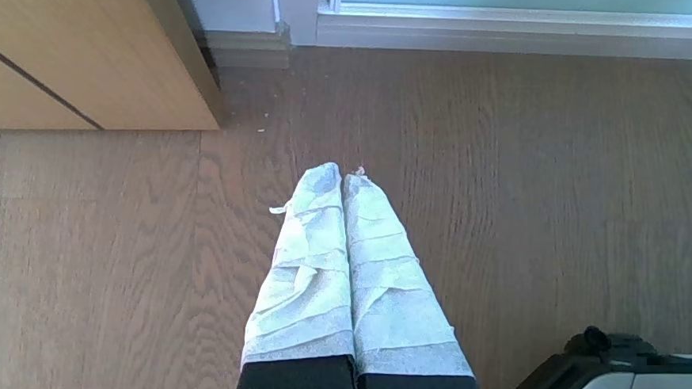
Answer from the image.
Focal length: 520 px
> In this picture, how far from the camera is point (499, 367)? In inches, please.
25.7 inches
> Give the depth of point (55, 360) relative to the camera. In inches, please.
23.5 inches
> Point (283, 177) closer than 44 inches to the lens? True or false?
true
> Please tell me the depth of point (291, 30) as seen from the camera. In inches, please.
25.6 inches
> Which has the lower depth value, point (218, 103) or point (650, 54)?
point (218, 103)
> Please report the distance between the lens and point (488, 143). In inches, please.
27.5 inches
